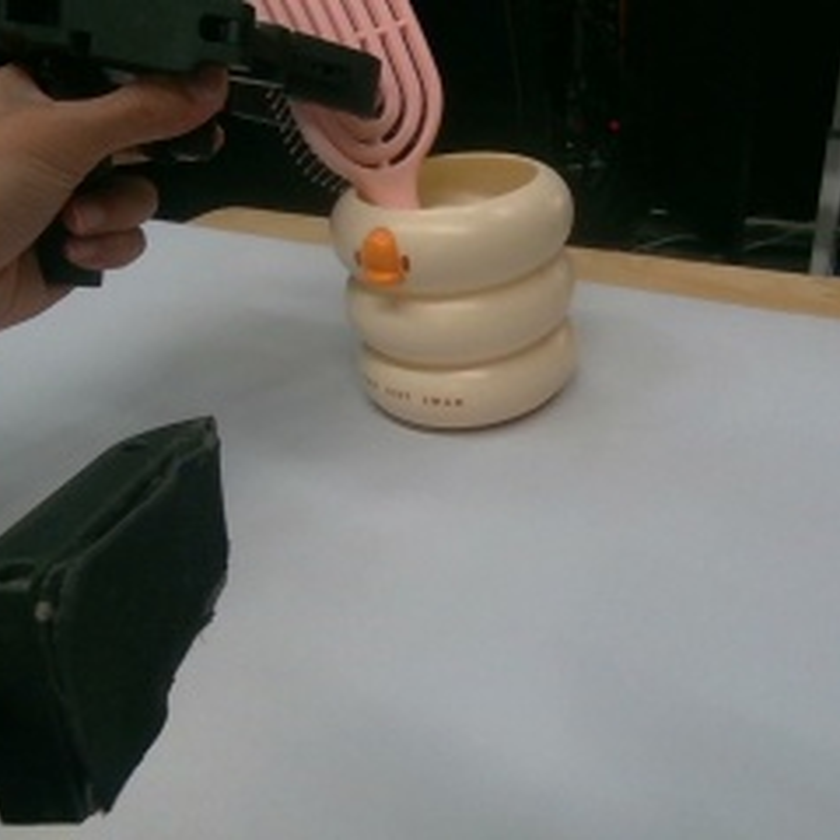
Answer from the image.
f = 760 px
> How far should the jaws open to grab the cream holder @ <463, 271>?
94 mm.
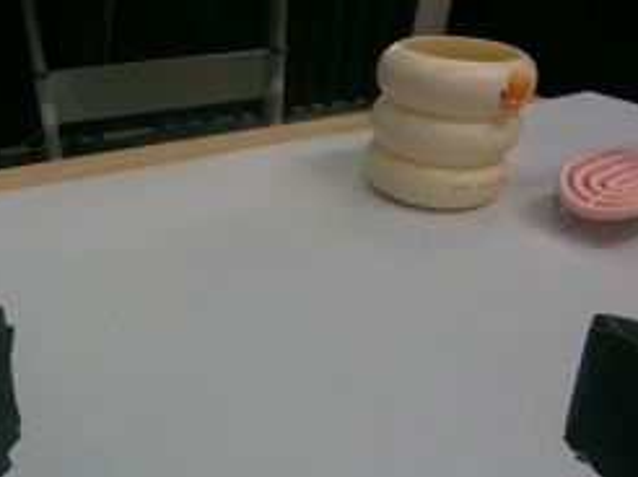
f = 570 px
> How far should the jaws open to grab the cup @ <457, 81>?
99 mm.
